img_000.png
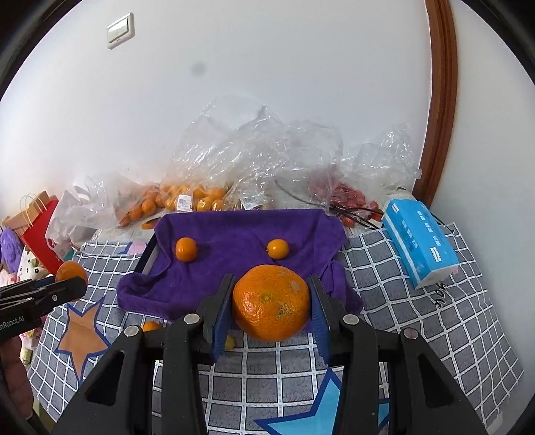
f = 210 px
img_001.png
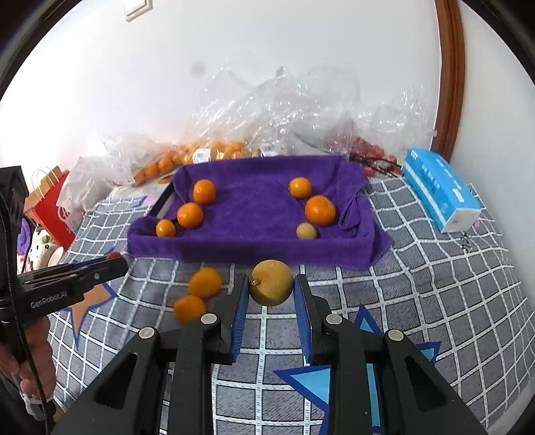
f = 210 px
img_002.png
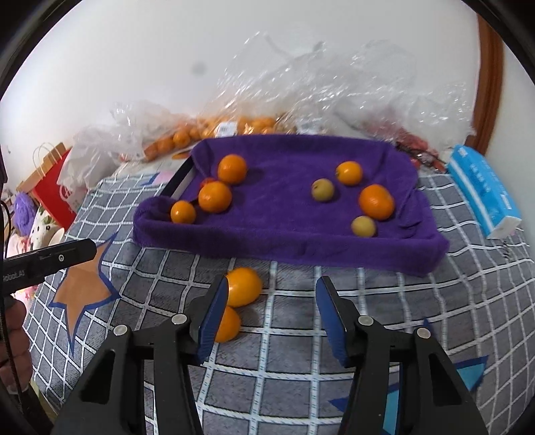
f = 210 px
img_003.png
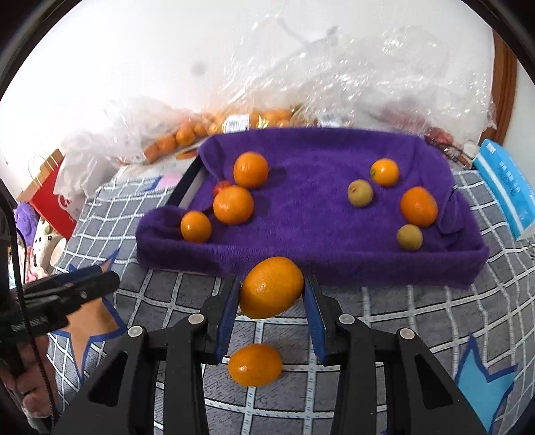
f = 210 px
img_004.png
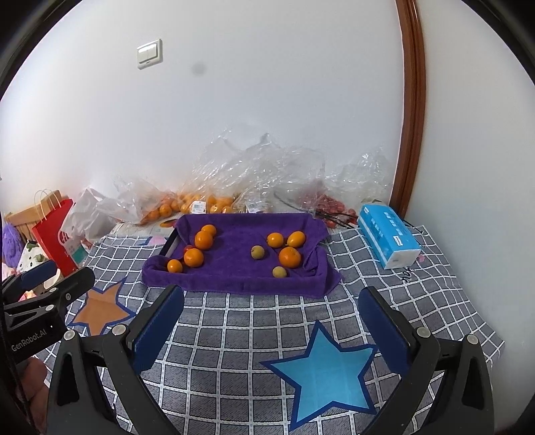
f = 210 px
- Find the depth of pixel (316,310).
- 313 millimeters or so.
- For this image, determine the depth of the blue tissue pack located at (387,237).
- 363 millimeters, roughly.
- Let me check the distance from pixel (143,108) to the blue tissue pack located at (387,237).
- ~740 millimeters
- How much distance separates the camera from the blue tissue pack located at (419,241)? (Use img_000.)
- 257 millimeters, roughly.
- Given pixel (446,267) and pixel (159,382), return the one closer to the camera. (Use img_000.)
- Pixel (159,382) is closest.
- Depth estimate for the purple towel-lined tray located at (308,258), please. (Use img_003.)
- 143 millimeters, roughly.
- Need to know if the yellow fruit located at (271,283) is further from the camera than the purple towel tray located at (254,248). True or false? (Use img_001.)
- False
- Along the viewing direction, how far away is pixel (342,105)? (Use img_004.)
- I'd estimate 492 millimeters.
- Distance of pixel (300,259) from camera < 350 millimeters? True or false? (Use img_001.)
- True
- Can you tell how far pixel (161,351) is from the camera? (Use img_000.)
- The camera is 62 millimeters from pixel (161,351).
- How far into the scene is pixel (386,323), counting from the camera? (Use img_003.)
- Looks like 131 millimeters.
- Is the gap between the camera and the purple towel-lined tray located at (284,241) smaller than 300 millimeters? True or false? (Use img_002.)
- True
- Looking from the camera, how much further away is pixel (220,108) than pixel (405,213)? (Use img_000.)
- 103 millimeters farther.
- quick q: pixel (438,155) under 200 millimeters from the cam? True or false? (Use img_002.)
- False
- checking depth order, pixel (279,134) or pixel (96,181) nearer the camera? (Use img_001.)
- Pixel (279,134) is in front.
